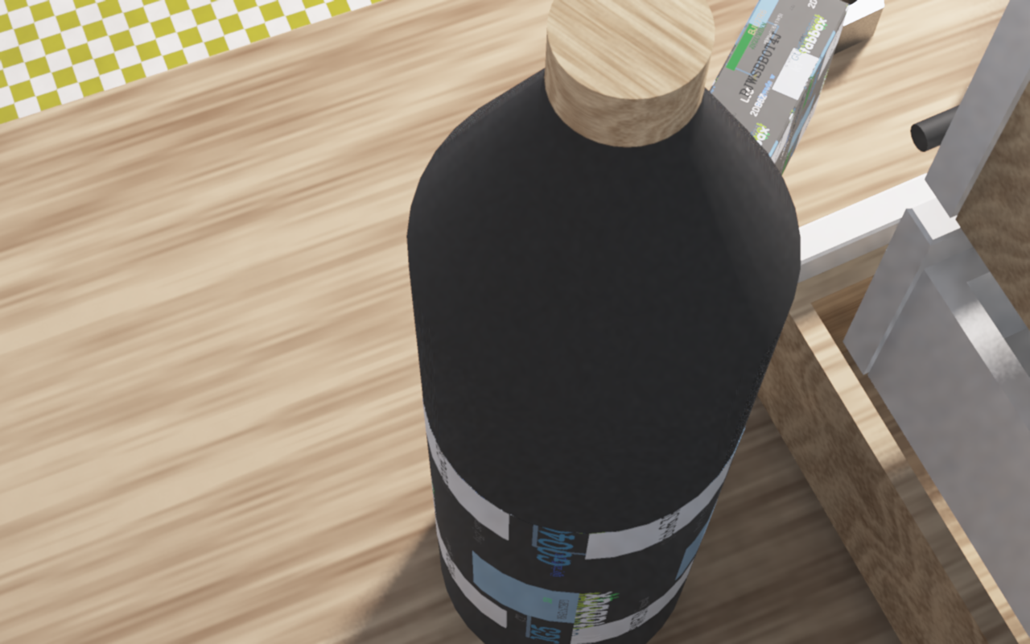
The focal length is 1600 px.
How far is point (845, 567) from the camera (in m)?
0.564
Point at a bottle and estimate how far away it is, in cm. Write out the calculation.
Pixel: (593, 324)
Endpoints: (414, 322), (784, 322)
Size in the image = 784 - 414 = 370 px
Actual size: about 8.2 cm
Depth = focal length * actual size / size in the image = 1600 * 8.2 / 370 = 35.5 cm
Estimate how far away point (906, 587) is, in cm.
51.7
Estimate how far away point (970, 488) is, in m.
0.441
